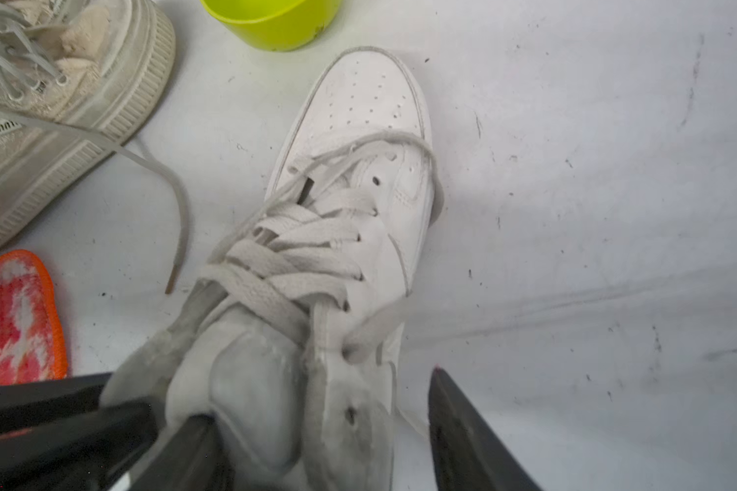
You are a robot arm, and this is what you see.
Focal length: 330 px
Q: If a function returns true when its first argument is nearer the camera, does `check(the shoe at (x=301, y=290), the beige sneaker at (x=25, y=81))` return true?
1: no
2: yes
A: 2
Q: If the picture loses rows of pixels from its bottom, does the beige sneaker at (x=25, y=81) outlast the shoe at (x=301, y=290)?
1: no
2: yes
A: 2
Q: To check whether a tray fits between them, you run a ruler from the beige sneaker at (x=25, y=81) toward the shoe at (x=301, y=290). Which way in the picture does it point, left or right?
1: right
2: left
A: 1
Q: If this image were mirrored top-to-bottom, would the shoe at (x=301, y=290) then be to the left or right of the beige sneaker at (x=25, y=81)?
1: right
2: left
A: 1
